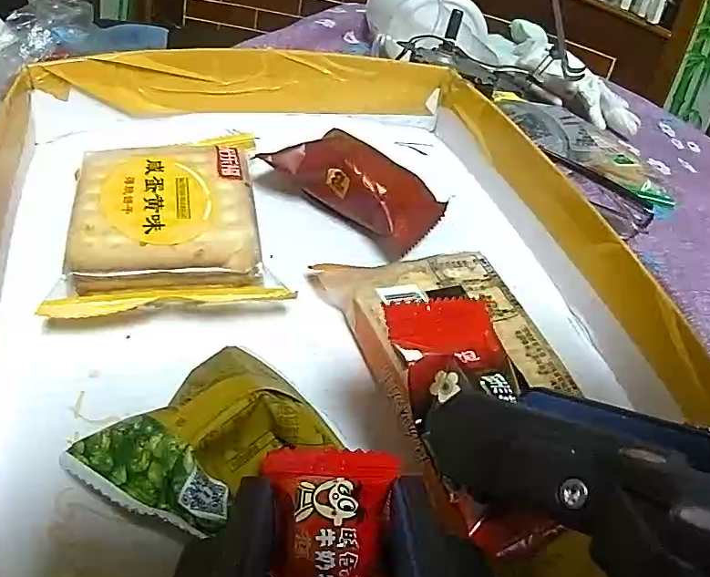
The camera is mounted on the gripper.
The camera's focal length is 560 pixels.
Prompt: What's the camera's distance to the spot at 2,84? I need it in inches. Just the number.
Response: 30

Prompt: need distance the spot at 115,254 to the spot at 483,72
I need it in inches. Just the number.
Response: 10

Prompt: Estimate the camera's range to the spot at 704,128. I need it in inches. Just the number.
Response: 48

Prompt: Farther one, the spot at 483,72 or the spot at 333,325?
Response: spot at 483,72

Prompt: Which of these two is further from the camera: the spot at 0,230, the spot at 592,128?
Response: spot at 592,128

